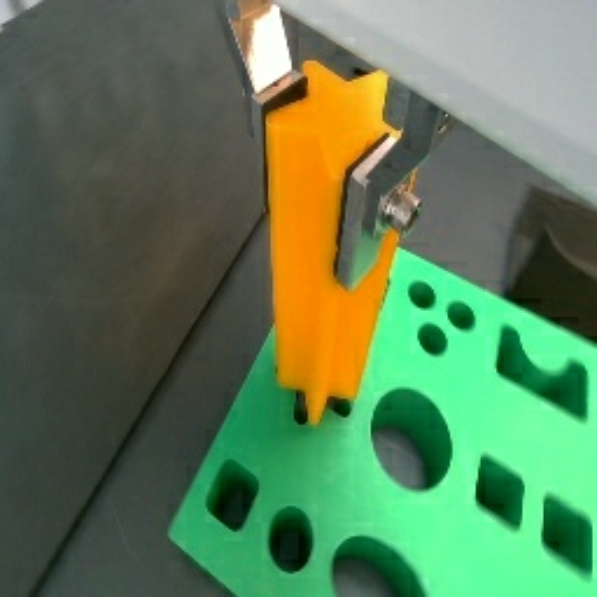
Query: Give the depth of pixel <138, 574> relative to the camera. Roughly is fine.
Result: about 24 centimeters
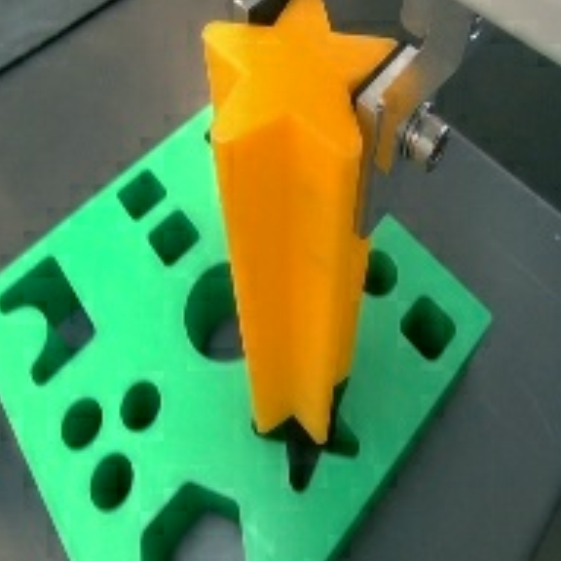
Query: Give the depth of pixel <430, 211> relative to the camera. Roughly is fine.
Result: about 36 centimeters
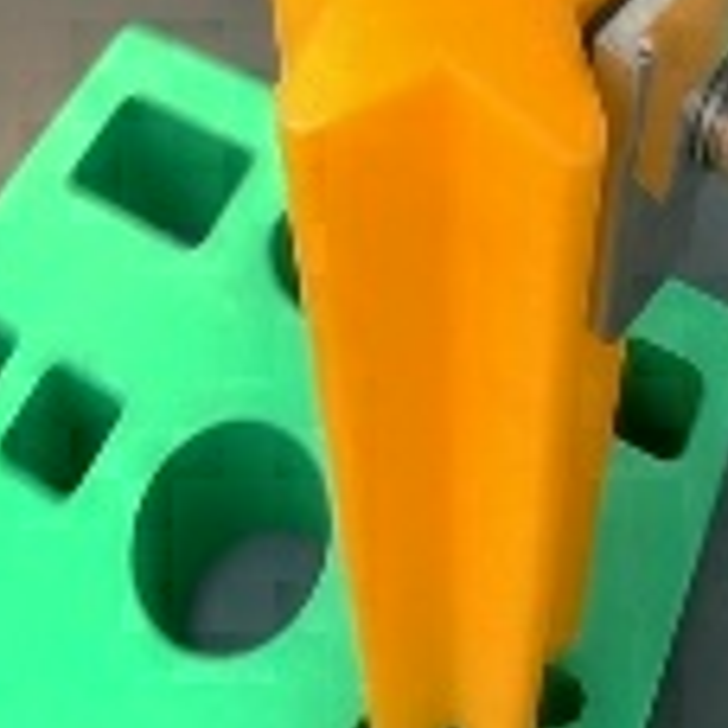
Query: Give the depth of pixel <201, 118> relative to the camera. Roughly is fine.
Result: about 33 centimeters
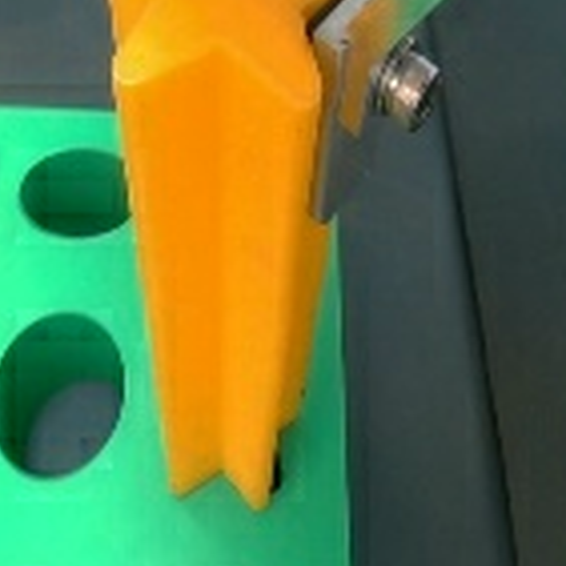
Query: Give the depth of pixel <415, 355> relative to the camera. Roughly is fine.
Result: about 31 centimeters
